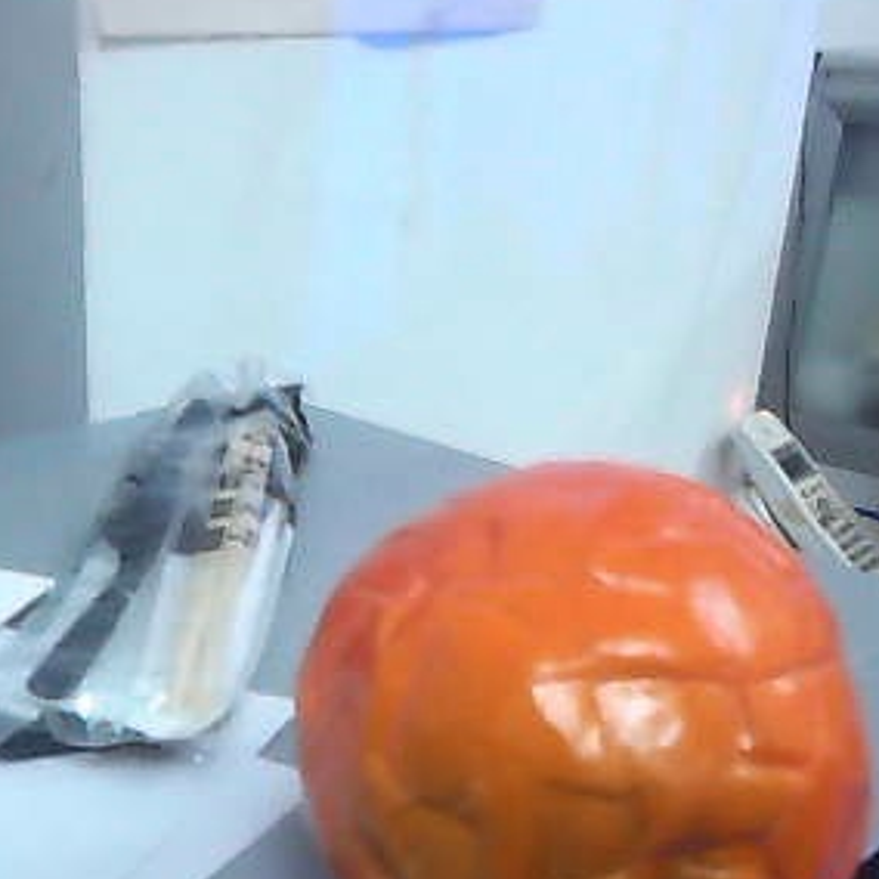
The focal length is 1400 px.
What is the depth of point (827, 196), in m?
1.118
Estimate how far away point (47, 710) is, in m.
0.257
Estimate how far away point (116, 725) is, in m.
0.252
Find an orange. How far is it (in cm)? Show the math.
Location: (580, 710)
Opposite edges: (316, 823), (851, 689)
Apparent span = √((851 − 316)² + (823 − 689)²) = 552 px
Physical span ≈ 6.9 cm
Depth = focal length × physical span ÷ apparent span = 1400 × 6.9 ÷ 552 = 17.5 cm
